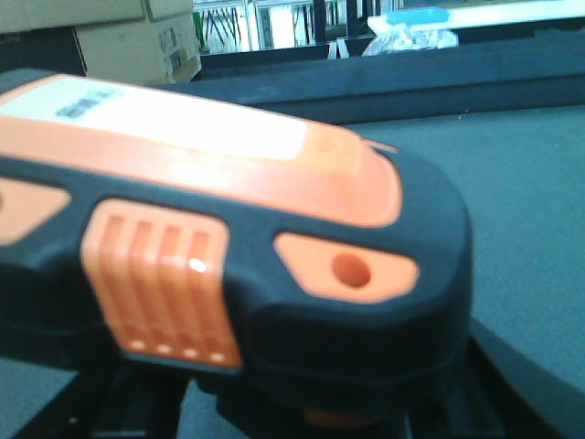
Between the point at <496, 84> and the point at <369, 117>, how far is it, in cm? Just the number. 17.1
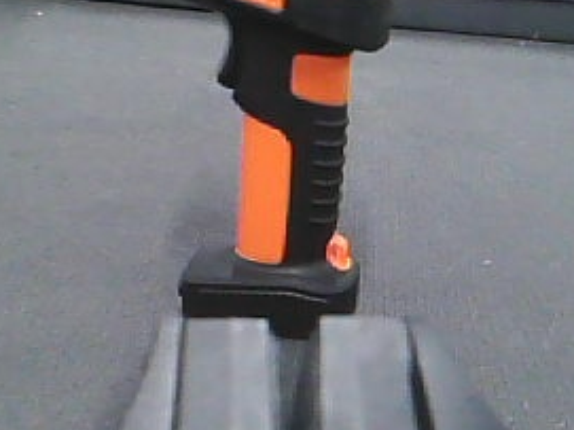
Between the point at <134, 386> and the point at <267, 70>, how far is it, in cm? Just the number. 13.4
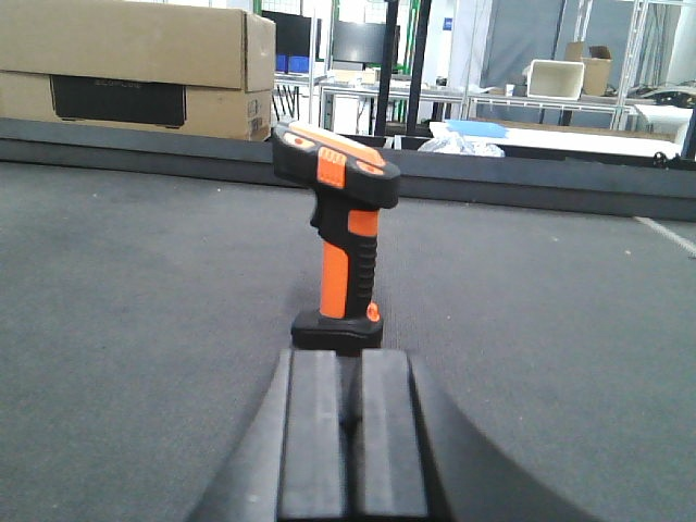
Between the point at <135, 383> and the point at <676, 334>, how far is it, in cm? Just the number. 48.9
